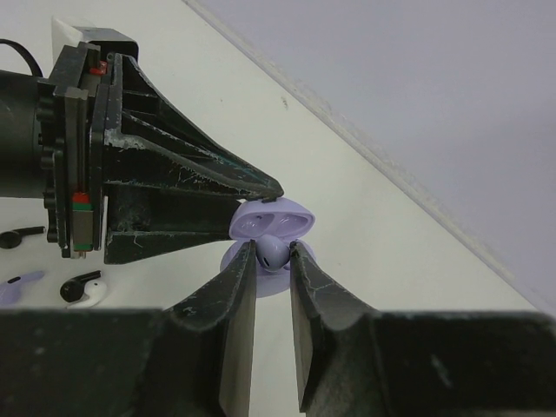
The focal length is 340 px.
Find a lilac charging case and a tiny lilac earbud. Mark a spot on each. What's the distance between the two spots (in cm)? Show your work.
Lilac charging case: at (282, 219), depth ≈ 16.6 cm
Tiny lilac earbud: at (273, 252), depth ≈ 15.1 cm
Gap in the image plane ≈ 1.5 cm
Depth gap = 16.6 - 15.1 = 1.5 cm
Total distance = √(gap in the image plane² + depth gap²) = √(1.5² + 1.5²) = 2.1 cm
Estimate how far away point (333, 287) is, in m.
0.09
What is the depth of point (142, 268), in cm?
29.5
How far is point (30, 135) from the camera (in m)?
0.14
